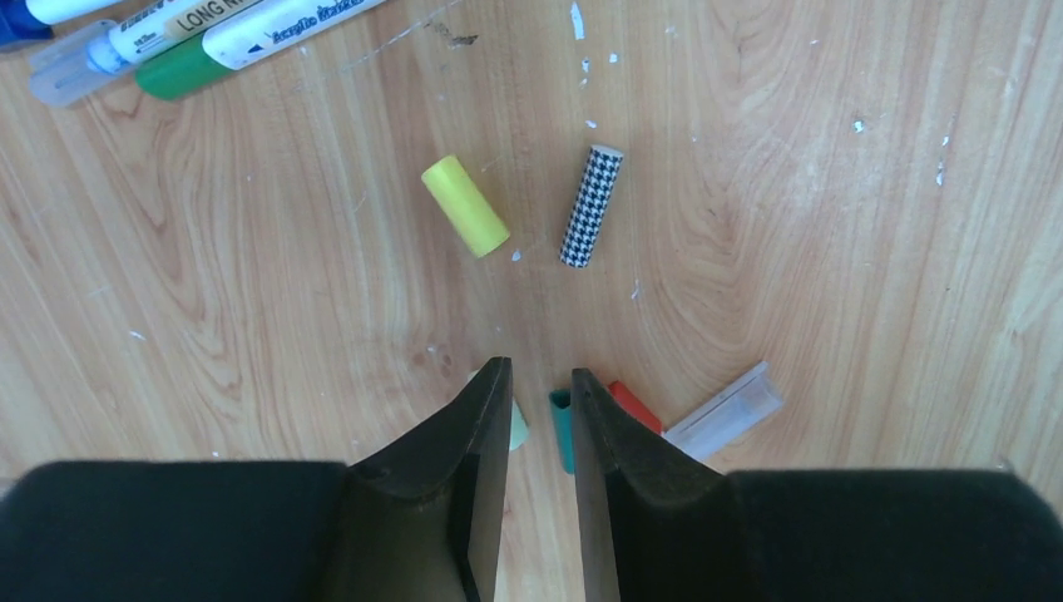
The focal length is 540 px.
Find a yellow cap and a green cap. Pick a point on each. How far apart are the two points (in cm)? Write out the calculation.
Yellow cap: pixel (478, 225), depth ≈ 16.1 cm
Green cap: pixel (182, 69), depth ≈ 16.2 cm
Offset in the image plane ≈ 10.2 cm
Depth offset = 16.2 - 16.1 = 0.1 cm
Total distance = sqrt(offset in the image plane^2 + depth offset^2) = sqrt(10.2^2 + 0.1^2) = 10.2 cm
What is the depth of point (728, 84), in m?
0.14
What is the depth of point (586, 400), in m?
0.11
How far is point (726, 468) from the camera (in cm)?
19.5
